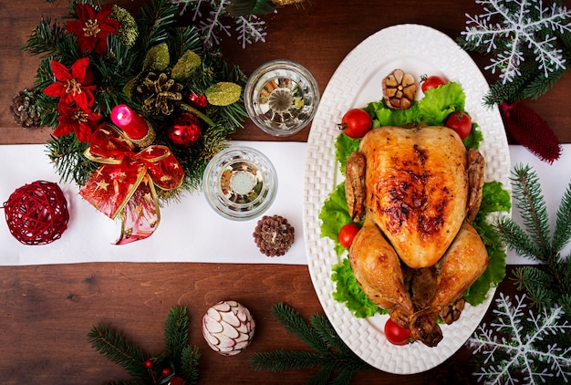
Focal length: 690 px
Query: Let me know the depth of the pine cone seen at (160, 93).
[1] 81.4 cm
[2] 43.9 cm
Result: [1] 81.4 cm
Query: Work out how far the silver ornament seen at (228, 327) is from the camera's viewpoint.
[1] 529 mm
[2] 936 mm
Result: [2] 936 mm
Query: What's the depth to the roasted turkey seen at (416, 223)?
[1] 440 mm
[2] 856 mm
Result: [2] 856 mm
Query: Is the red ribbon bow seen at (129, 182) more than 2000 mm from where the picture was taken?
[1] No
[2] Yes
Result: [1] No
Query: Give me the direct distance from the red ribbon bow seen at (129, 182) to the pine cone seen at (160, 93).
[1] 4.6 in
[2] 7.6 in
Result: [1] 4.6 in
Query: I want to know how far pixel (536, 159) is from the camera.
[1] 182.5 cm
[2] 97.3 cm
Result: [2] 97.3 cm
